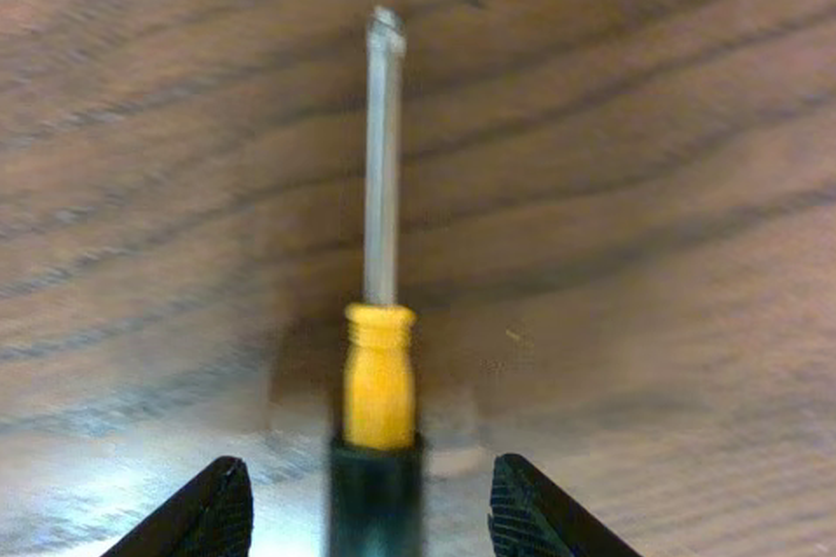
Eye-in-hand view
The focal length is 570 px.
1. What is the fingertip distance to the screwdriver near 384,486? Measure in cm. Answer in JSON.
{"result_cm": 0.9}
